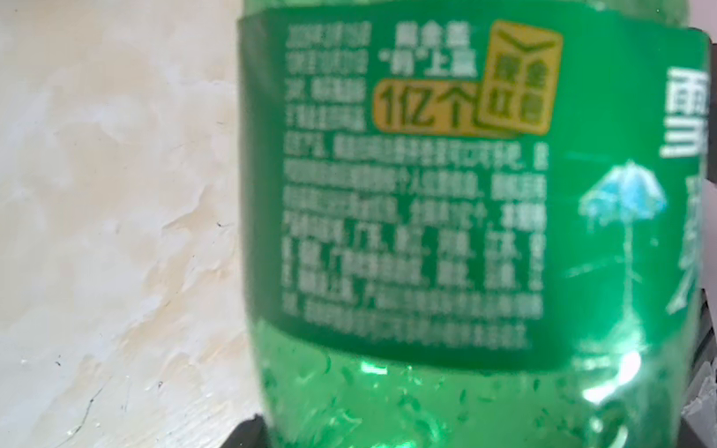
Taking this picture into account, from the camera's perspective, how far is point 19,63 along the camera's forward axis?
9.99 inches

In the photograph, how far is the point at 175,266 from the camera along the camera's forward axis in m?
0.293

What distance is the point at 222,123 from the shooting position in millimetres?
303

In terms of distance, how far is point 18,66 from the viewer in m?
0.253

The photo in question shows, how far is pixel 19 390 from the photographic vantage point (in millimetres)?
262

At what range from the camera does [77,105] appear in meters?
0.266

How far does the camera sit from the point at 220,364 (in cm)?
30.8

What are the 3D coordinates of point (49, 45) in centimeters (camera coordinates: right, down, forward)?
(-12.5, -7.1, 25.9)

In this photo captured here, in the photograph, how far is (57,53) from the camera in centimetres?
26.1

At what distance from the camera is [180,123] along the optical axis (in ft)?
0.955
